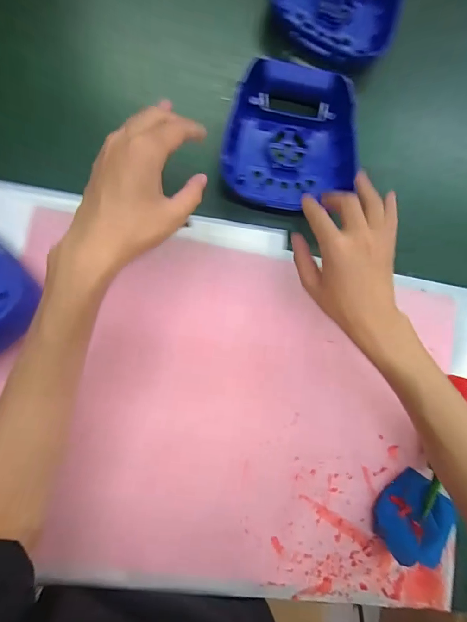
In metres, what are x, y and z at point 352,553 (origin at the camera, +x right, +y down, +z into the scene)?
(0.141, 0.287, 0.405)

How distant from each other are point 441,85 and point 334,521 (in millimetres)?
726

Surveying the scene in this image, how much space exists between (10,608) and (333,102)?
1.877 ft

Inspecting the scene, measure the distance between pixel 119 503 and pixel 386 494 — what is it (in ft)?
1.026

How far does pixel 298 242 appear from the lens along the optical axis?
1.141 feet

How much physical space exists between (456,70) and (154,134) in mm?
629

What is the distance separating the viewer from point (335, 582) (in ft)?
1.307

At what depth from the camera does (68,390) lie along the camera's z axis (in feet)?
0.899

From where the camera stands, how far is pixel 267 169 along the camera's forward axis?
1.432 feet

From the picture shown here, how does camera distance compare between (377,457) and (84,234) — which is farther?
(377,457)

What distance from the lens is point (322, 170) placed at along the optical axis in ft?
1.512

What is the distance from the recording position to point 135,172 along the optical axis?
23.8 centimetres

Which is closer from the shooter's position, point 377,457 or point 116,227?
point 116,227

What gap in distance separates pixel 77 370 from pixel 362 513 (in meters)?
0.371

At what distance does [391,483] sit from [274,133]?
46.0cm

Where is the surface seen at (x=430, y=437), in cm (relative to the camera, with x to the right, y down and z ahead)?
(17.3, 11.1, 30.0)

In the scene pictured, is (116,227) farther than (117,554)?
No

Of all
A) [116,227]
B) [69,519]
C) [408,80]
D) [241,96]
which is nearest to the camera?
[116,227]

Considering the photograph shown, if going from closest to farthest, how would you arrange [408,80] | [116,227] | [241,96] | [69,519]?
[116,227] < [69,519] < [241,96] < [408,80]

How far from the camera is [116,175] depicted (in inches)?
9.27

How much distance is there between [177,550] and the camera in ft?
1.277

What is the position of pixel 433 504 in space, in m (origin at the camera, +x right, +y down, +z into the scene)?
(0.241, 0.234, 0.414)

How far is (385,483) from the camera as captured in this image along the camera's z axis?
1.365 ft
